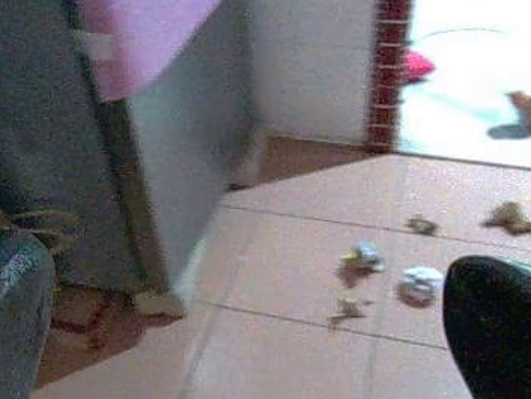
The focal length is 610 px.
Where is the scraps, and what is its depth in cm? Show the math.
Pixel: (418, 283)
Opposite edges: (413, 306), (425, 267)
Size in the image = sqrt((425 - 413)^2 + (306 - 267)^2) = 41 px
Physical size: about 7.4 cm
Distance from the camera = focal length * physical size / size in the image = 610 * 7.4 / 41 = 110.1 cm
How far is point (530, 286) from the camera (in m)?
0.080
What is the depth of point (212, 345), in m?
1.033
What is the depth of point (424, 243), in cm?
115.2
